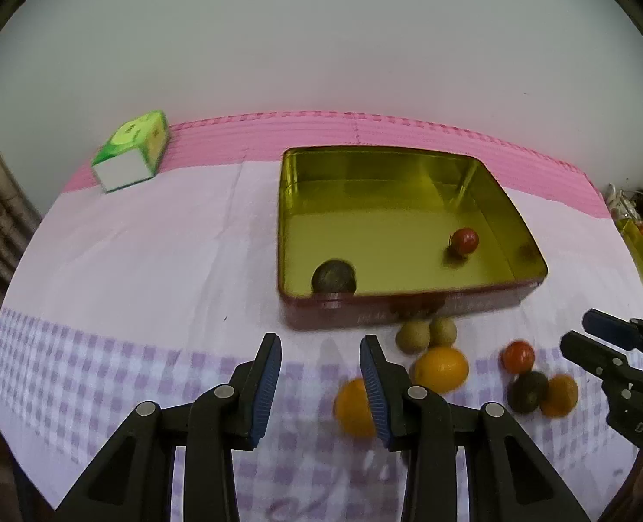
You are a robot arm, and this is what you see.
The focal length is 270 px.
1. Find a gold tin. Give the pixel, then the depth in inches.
(387, 152), 11in
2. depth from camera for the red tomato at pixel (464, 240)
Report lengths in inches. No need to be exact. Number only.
9
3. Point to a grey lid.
Grey lid not visible.
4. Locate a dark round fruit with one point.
(334, 277)
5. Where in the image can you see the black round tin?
Black round tin not visible.
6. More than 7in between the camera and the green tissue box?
Yes.
